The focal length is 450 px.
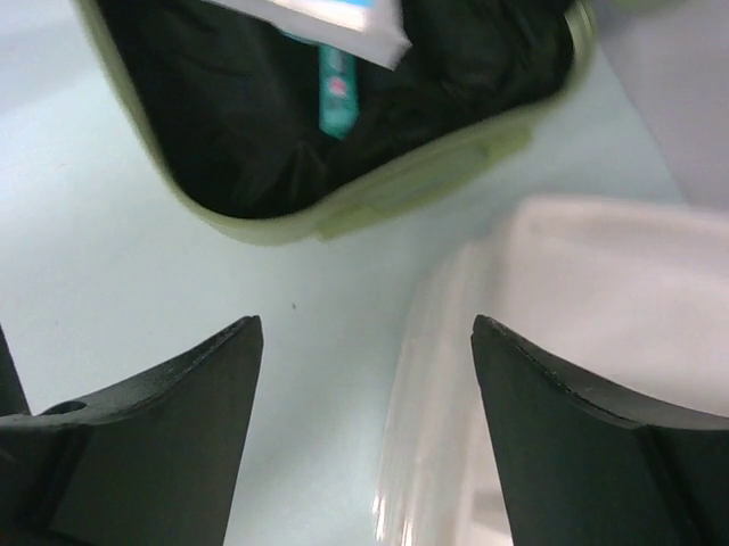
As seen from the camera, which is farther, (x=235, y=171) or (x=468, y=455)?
(x=235, y=171)

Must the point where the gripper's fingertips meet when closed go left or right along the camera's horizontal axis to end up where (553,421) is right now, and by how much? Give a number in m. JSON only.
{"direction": "right", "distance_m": 0.037}

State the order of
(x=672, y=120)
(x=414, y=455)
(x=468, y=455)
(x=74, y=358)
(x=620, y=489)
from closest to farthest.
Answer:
(x=620, y=489)
(x=468, y=455)
(x=414, y=455)
(x=74, y=358)
(x=672, y=120)

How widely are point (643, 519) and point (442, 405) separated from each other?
22.6 cm

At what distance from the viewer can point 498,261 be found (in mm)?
233

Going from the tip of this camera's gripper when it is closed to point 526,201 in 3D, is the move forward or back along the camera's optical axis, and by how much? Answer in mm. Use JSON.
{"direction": "forward", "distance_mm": 83}

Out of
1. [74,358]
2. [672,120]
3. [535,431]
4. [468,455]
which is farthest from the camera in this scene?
[672,120]

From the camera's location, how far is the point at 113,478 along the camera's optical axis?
6.5cm

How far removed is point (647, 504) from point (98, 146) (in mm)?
517

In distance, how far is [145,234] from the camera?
1.414 feet

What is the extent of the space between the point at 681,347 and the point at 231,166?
1.275 feet

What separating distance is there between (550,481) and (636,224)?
0.586ft

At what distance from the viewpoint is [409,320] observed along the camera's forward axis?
44.6 centimetres

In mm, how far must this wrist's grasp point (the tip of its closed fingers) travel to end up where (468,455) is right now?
106

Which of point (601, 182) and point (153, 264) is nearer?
point (153, 264)

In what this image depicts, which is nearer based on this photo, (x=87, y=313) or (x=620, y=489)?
(x=620, y=489)

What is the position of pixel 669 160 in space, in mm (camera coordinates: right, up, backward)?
(341, 131, -501)

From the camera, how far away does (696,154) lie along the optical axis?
1.538 feet

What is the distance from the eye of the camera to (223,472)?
11.2 cm

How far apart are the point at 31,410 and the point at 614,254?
479 mm

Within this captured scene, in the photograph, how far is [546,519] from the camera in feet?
0.296

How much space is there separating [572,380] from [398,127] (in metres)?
0.396

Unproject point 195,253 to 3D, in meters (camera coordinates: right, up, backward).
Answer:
(-0.170, 0.022, -0.433)

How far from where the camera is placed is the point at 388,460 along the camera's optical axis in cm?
41.9

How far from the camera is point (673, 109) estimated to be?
47.3 cm

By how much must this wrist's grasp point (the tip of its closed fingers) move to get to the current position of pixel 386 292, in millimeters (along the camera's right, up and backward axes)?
(18, 0, -299)

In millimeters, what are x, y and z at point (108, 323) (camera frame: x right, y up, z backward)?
(-243, -45, -412)
